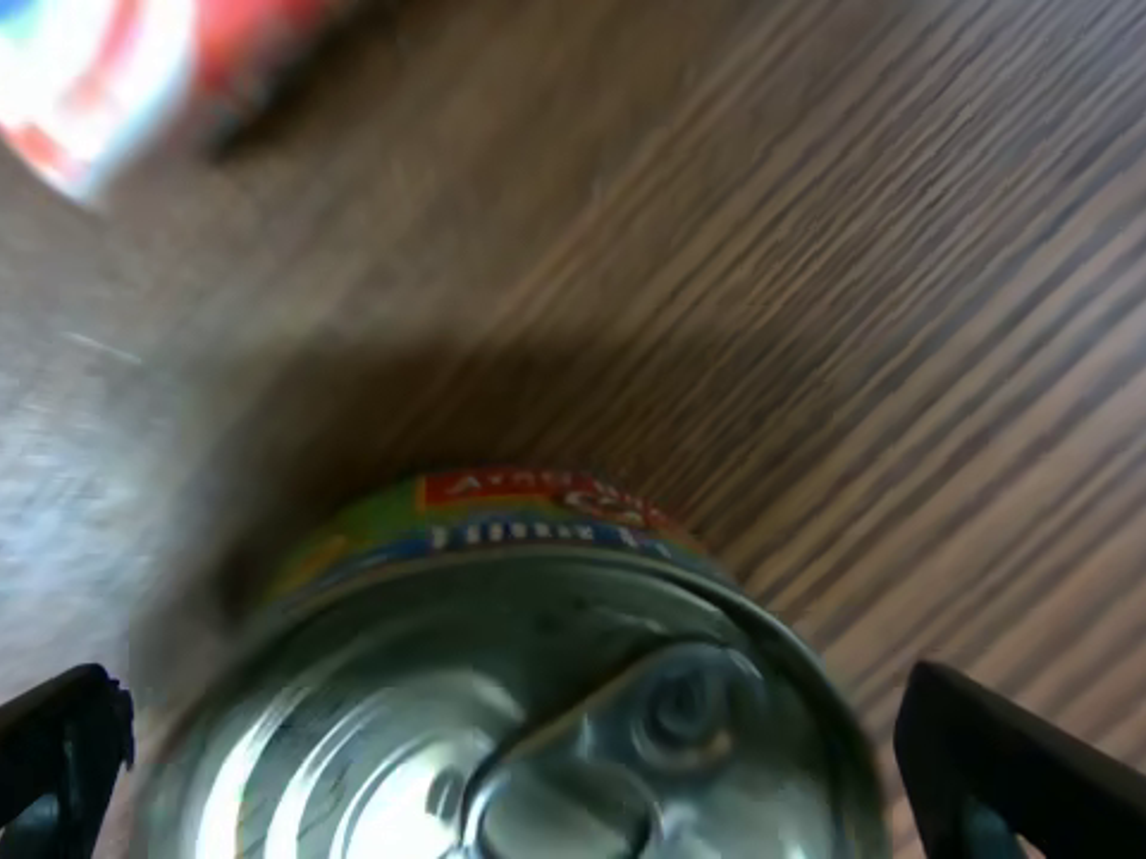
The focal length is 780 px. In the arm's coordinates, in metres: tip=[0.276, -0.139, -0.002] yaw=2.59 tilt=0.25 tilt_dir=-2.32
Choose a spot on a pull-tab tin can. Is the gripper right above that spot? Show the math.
Pull-tab tin can: pixel (500, 717)
Going straight down, the gripper lands at: (503, 705)
Gap right in the picture ≈ -0.001 m
Gap up in the picture ≈ 0.010 m
Picture right, in the arm's axes = (cos(yaw), sin(yaw)) = (cos(2.59), sin(2.59)) = (-0.852, 0.524)
Picture up, in the arm's axes = (-sin(yaw), cos(yaw)) = (-0.524, -0.852)
Move = gap right × picture right + gap up × picture up = -0.001 × (-0.852, 0.524) + 0.010 × (-0.524, -0.852) = (-0.004, -0.009) m
New position = tip + move = (0.276, -0.139) + (-0.004, -0.009) = (0.272, -0.148) m
Length of the move = √((-0.004)² + (-0.009)²) = 0.010 m
Lined up (within 0.02 m)? 0.010 < 0.02, so yes
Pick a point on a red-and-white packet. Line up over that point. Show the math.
Red-and-white packet: pixel (106, 72)
Going straight down, the gripper lands at: (503, 705)
Gap right in the picture ≈ -0.032 m
Gap up in the picture ≈ 0.067 m
Picture right, in the arm's axes = (cos(yaw), sin(yaw)) = (cos(2.59), sin(2.59)) = (-0.852, 0.524)
Picture up, in the arm's axes = (-sin(yaw), cos(yaw)) = (-0.524, -0.852)
Move = gap right × picture right + gap up × picture up = -0.032 × (-0.852, 0.524) + 0.067 × (-0.524, -0.852) = (-0.008, -0.074) m
New position = tip + move = (0.276, -0.139) + (-0.008, -0.074) = (0.268, -0.213) m
Length of the move = √((-0.008)² + (-0.074)²) = 0.074 m
Already lined up (within 0.02 m)? 0.074 ≥ 0.02, so no
